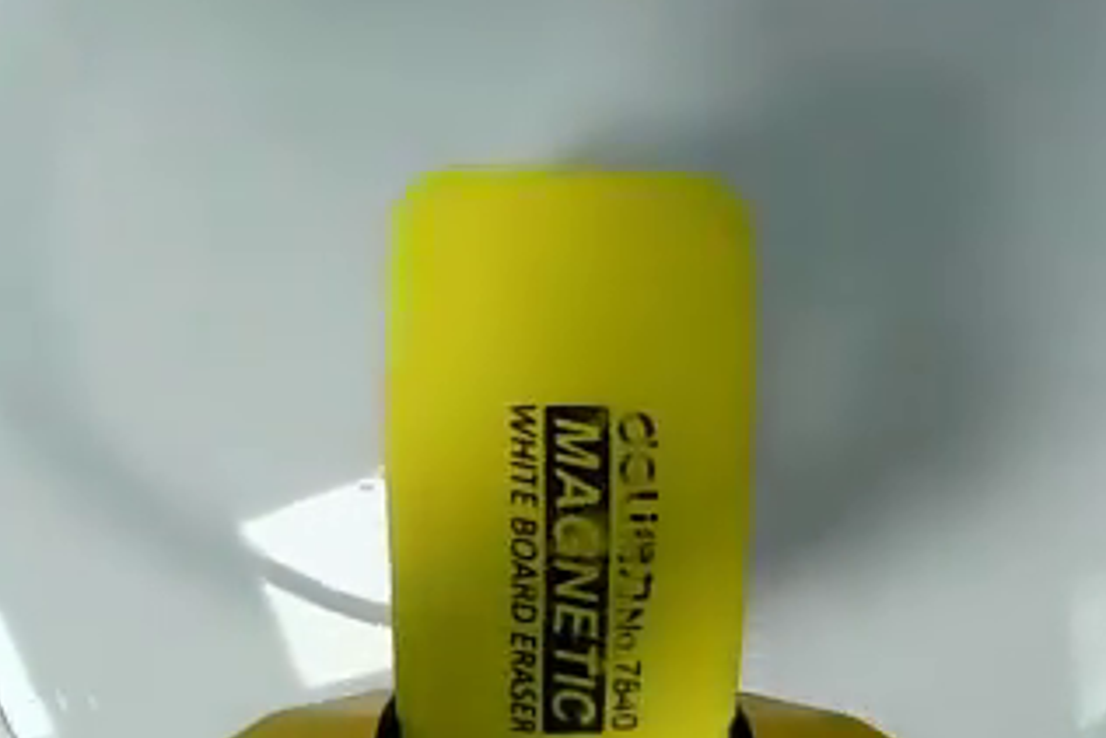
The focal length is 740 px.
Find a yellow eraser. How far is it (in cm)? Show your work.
Pixel: (572, 306)
Opposite edges: (393, 536), (747, 536)
Size in pixels = 747 − 393 = 354 px
True size ≈ 4.3 cm
Depth = focal length × true size ÷ size in pixels = 740 × 4.3 ÷ 354 = 9.0 cm
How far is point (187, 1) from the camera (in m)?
0.155
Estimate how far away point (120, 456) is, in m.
0.161
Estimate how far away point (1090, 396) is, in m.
0.154
